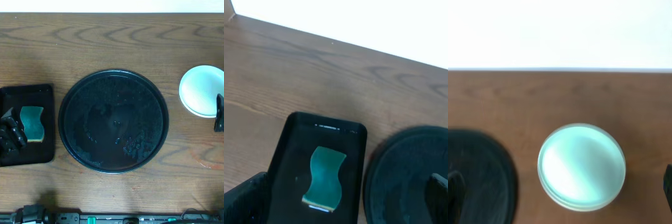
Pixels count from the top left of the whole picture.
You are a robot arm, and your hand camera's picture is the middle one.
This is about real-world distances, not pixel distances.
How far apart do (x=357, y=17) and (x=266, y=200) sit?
1.981 feet

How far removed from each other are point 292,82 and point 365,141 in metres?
0.27

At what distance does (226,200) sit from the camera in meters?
0.07

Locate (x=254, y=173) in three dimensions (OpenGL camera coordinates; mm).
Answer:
(-173, -132, -444)

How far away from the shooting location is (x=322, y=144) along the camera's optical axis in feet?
1.59

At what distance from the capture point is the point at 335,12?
60.8 centimetres

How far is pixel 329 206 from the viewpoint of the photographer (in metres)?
0.39

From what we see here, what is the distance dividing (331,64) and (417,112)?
0.29m

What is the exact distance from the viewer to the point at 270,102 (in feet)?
1.78

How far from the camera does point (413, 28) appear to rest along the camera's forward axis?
57.4cm

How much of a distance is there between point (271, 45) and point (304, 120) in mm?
311

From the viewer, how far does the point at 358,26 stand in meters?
0.62

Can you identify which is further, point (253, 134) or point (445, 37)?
point (445, 37)

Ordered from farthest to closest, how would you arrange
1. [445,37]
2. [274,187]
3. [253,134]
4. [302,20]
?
[302,20] > [445,37] > [253,134] > [274,187]

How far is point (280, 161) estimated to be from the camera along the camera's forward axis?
45.5 centimetres

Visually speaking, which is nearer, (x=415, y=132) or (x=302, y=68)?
(x=415, y=132)

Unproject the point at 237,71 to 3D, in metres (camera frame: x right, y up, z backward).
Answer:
(-0.282, 0.117, -0.596)

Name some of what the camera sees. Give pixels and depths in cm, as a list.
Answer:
- tray (288, 162): 45.7 cm
- sponge (325, 177): 41.6 cm
